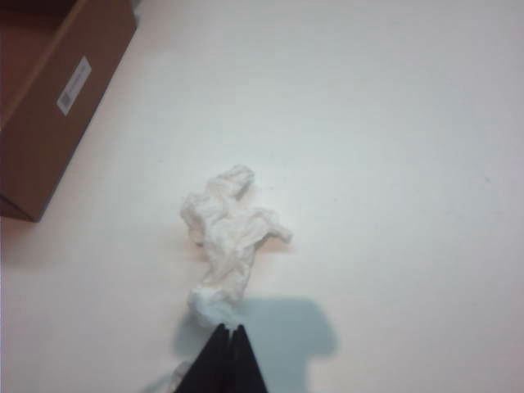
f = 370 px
Operator: Does the end effector need a leftward or rightward shift to align with the crumpled paper ball near 229,237?
Robot: left
Operator: camera to the crumpled paper ball near 229,237 distance pls
(Unit: inches)
Robot: about 8.1 inches
